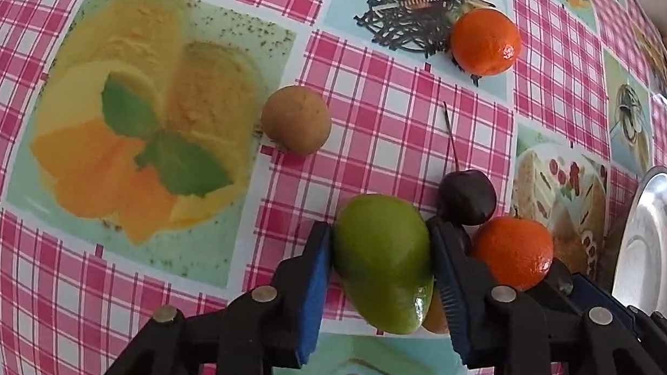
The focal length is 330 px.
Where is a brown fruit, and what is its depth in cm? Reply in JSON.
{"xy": [294, 118], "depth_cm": 11.4}
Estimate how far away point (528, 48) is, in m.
0.211
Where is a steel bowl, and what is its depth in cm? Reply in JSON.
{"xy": [645, 262], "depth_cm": 24.0}
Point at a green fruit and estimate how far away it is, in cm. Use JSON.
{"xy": [382, 262], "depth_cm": 10.4}
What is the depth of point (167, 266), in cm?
10.3
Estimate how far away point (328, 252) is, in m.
0.108
